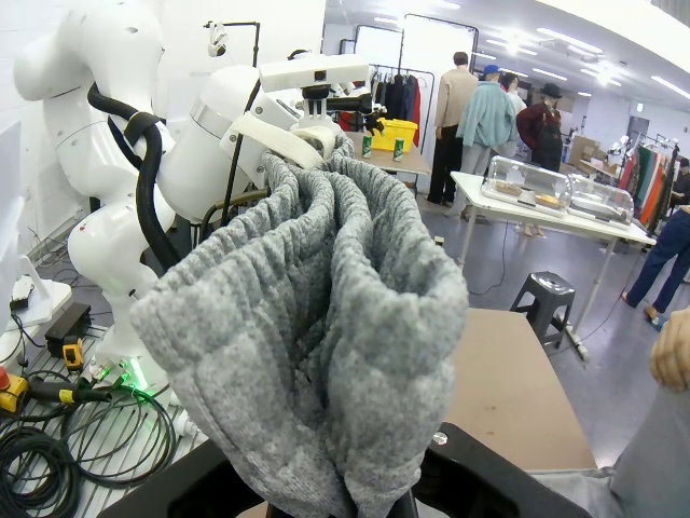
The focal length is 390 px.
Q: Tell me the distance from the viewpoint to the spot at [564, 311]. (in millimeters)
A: Roughly 2206 millimeters
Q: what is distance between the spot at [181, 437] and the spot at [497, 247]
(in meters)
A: Roughly 3.292 meters
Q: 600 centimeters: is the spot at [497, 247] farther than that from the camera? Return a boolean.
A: False
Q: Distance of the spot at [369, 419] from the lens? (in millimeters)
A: Roughly 66 millimeters
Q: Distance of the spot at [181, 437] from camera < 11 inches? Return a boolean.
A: False
